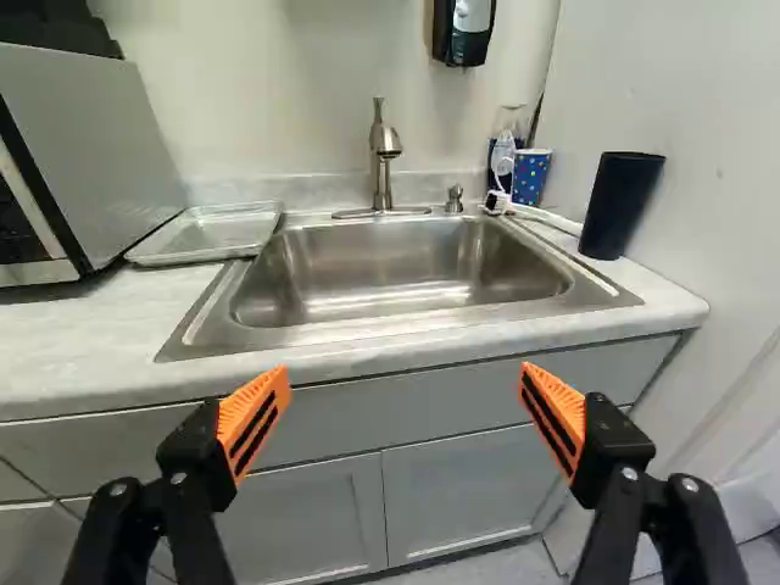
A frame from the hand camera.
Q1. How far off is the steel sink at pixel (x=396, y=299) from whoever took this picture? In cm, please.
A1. about 78.3 cm

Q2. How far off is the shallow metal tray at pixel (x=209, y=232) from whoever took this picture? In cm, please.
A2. about 67.5 cm

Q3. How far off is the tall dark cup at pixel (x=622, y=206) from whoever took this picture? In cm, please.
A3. about 47.2 cm

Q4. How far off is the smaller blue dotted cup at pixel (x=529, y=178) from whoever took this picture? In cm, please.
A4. about 71.1 cm

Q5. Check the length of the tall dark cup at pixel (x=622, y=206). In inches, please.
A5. about 6.8 in

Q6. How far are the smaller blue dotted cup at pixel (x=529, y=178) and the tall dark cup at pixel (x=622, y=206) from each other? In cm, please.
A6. about 28.6 cm

